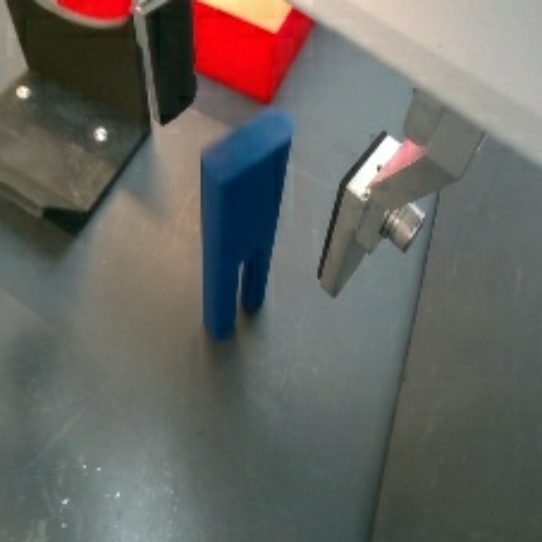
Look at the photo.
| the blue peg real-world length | 0.097 meters |
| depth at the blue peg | 0.139 meters |
